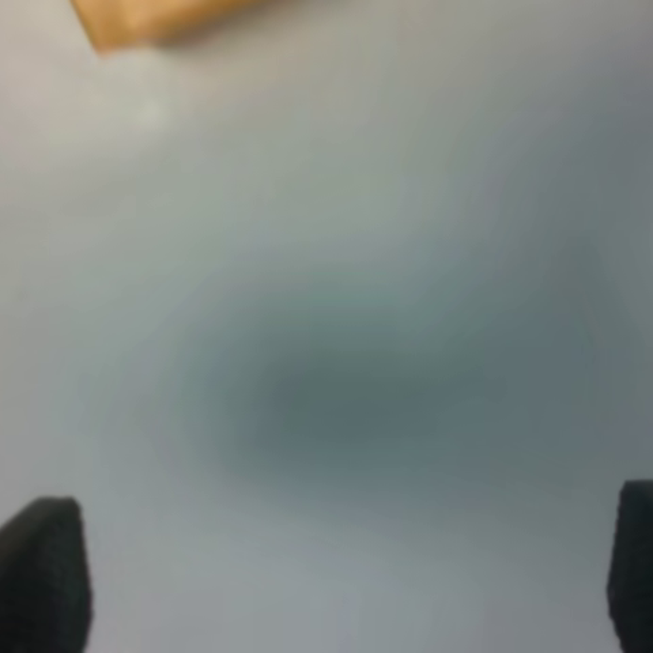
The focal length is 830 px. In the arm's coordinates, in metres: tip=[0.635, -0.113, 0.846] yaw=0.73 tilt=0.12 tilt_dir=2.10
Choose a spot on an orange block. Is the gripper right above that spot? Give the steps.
Orange block: at (114, 23)
Where the gripper would land: (304, 358)
Gap right in the image ≈ -0.039 m
Gap up in the image ≈ 0.074 m
Image right, in the arm's axes = (cos(yaw), sin(yaw)) = (cos(0.73), sin(0.73)) = (0.745, 0.667)
Image up, in the arm's axes = (-sin(yaw), cos(yaw)) = (-0.667, 0.745)
Move = gap right × image right + gap up × image up = -0.039 × (0.745, 0.667) + 0.074 × (-0.667, 0.745) = (-0.078, 0.029) m
Goal = tip + move = (0.635, -0.113) + (-0.078, 0.029) = (0.557, -0.084) m
Distance to move = √((-0.078)² + 0.029²) = 0.083 m
Lined up (within 0.02 m)? 0.083 ≥ 0.02, so no
